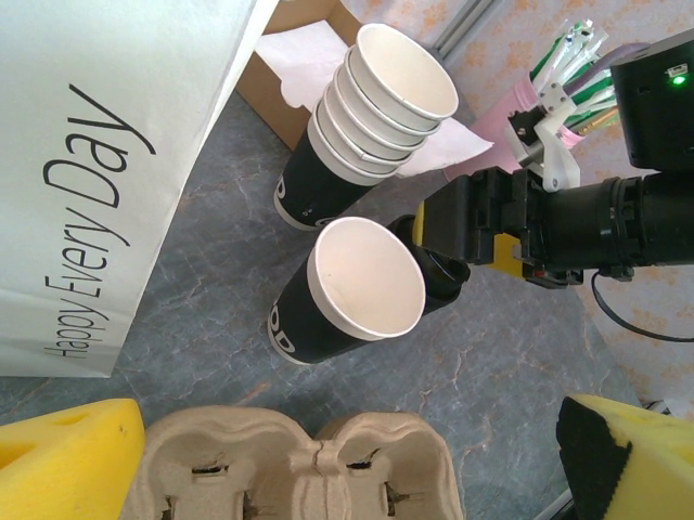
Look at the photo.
From the camera's view, is the lid @ [444, 274] positioned to the right of the gripper? -> yes
Horizontally in the photo, is the path from the lid @ [444, 274] to the cardboard cup carrier @ [294, 471] to the right or to the left? -> left
Which way in the image, up or down, should the robot move the cardboard cup carrier @ [294, 471] to put it at the lid @ [444, 274]? -> up
Would the gripper's fingertips be past the lid @ [444, 274] after a 400 mm push forward? -> yes
